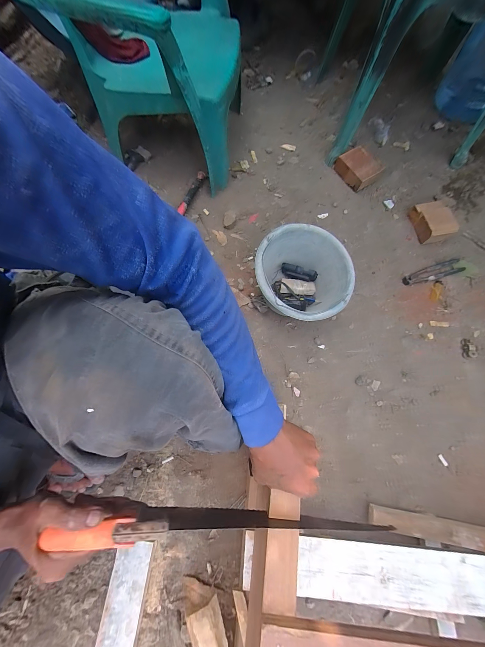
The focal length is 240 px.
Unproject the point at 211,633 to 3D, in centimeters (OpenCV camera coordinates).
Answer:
(-5.2, 51.7, 39.4)

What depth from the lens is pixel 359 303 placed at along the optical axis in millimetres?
720

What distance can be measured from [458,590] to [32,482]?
0.751 metres

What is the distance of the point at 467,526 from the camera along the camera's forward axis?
0.547 m

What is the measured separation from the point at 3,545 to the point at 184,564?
0.408m

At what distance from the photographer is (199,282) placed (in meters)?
0.227

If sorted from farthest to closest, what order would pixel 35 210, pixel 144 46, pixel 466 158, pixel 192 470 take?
1. pixel 466 158
2. pixel 144 46
3. pixel 192 470
4. pixel 35 210

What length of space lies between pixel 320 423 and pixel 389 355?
27.8 cm

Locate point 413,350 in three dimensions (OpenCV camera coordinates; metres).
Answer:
(0.493, 0.078, 0.681)

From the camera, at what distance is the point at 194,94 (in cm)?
57.3

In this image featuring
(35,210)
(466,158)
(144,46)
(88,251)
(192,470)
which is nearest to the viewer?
(35,210)

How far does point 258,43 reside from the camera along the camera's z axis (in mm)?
941

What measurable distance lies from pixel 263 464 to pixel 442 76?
145.2 centimetres

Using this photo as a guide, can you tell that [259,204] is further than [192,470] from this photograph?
Yes

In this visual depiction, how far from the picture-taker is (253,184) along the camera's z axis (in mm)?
838

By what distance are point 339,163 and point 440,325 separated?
62.6 cm

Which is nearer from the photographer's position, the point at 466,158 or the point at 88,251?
the point at 88,251

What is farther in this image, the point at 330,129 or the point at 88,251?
the point at 330,129

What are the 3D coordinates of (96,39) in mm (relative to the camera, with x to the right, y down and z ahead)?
(-380, -738, 615)

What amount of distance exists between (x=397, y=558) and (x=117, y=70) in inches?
51.88

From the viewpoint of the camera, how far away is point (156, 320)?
183mm

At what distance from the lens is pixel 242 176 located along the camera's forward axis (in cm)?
85.2

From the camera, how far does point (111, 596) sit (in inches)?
19.71
